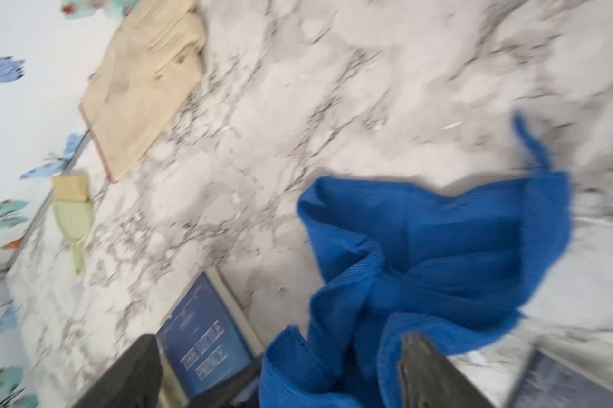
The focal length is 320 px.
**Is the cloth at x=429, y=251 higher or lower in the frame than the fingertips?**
higher

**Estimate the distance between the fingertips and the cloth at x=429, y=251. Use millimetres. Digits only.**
158

